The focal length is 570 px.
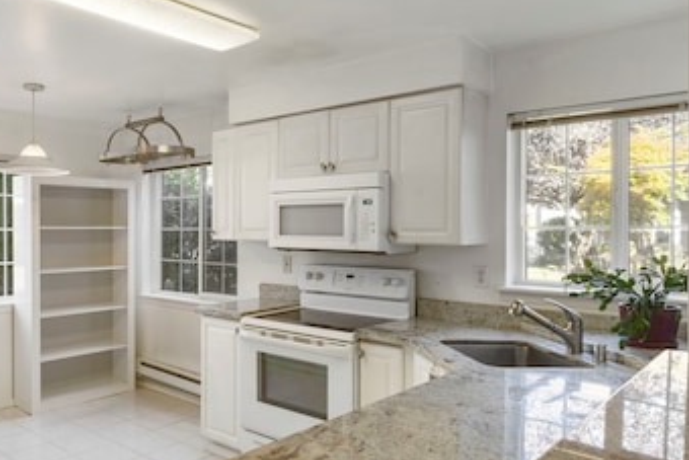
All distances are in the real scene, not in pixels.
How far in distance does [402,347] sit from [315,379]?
0.56 meters

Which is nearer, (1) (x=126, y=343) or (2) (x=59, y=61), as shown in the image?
(2) (x=59, y=61)

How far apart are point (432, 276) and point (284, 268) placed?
1.09 m

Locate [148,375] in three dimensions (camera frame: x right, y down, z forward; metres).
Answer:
(-1.74, 1.30, 4.74)

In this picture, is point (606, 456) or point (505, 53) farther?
point (505, 53)

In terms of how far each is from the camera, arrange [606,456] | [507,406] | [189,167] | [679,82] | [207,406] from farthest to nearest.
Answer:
[189,167]
[207,406]
[679,82]
[507,406]
[606,456]

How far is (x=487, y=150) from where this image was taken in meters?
3.25

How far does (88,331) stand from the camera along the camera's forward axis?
4.71 metres

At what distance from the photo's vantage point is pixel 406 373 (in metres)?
2.75

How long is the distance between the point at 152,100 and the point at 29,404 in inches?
98.6

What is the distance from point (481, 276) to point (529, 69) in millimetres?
1092

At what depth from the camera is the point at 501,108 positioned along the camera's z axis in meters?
3.23

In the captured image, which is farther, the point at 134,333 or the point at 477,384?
the point at 134,333

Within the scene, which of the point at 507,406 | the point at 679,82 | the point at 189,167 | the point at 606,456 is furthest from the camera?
the point at 189,167

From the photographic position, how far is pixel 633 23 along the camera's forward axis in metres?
2.90

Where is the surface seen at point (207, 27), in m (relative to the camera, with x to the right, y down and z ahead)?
(-0.62, -0.90, 2.46)

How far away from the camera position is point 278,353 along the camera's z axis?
10.3ft

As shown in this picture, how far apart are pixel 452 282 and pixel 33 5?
2528 millimetres

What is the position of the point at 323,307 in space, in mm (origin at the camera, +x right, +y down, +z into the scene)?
(-161, 492, 3633)

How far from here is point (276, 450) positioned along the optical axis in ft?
3.91

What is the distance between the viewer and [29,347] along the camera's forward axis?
3.95 m

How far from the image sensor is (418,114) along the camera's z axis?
10.1 feet

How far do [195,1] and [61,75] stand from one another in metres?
1.46
